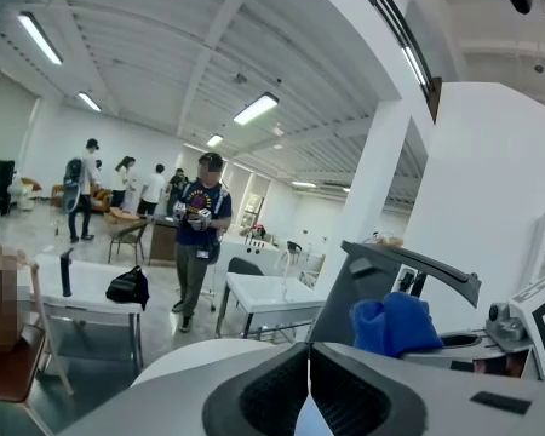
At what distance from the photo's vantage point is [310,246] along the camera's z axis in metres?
5.278

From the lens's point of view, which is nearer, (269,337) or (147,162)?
(269,337)

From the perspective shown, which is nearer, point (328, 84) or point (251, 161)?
point (328, 84)

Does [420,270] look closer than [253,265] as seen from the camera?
Yes

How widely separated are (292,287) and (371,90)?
2.146 meters

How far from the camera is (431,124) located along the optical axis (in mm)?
1669

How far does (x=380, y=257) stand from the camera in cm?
68.7

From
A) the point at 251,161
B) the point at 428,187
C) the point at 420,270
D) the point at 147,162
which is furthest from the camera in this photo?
the point at 251,161

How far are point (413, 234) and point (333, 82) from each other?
6.288 ft

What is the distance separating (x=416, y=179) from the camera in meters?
2.833

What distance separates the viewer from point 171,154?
4.748 metres

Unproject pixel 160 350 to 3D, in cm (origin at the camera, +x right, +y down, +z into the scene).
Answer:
(-98.0, 102.9, 118.7)

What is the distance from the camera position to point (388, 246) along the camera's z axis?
0.726 metres

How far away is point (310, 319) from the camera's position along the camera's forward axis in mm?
1273

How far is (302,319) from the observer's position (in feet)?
4.009

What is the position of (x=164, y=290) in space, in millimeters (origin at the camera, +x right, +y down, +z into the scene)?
(-1420, 860, 2121)

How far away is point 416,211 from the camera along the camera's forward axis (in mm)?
1726

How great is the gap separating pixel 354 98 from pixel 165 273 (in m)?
3.420

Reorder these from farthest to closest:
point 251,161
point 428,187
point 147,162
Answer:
point 251,161
point 147,162
point 428,187

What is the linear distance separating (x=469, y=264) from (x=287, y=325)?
5.989 ft

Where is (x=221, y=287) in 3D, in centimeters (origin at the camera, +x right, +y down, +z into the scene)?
(-80.7, 102.8, 264.6)

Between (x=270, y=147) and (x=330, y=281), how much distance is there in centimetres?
345.5

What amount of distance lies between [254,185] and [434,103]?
4746 millimetres
